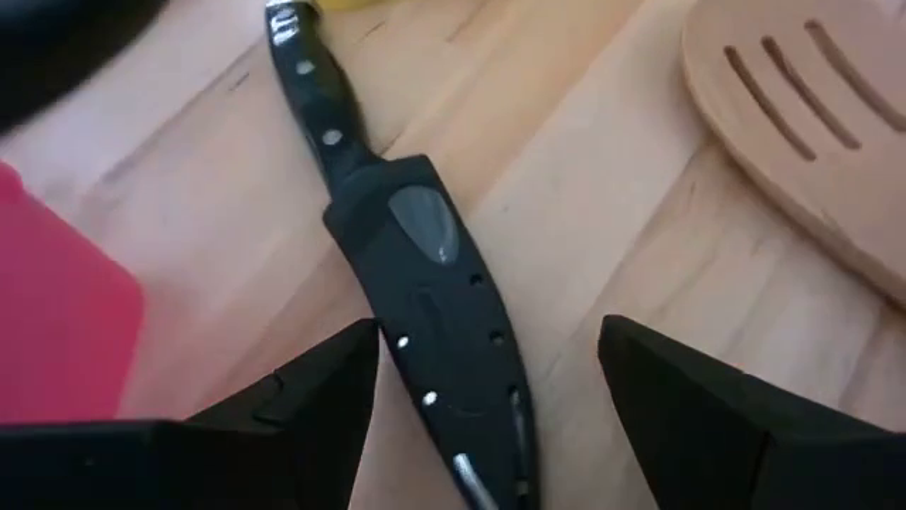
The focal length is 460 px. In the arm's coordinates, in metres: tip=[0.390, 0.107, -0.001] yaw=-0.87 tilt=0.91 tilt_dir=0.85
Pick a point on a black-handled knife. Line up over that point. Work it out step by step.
Black-handled knife: at (423, 306)
Where the gripper would land: (498, 339)
Offset right in the image ≈ -0.017 m
Offset up in the image ≈ 0.006 m
Image right, in the arm's axes = (cos(yaw), sin(yaw)) = (cos(-0.87), sin(-0.87)) = (0.645, -0.764)
Image up, in the arm's axes = (-sin(yaw), cos(yaw)) = (0.764, 0.645)
Move = offset right · image right + offset up · image up = -0.017 · (0.645, -0.764) + 0.006 · (0.764, 0.645) = (-0.006, 0.017) m
Target = tip + move = (0.390, 0.107) + (-0.006, 0.017) = (0.384, 0.124) m
Distance to move = √((-0.006)² + 0.017²) = 0.018 m
Lined up to begin with (within 0.02 m)? 0.018 < 0.02, so yes
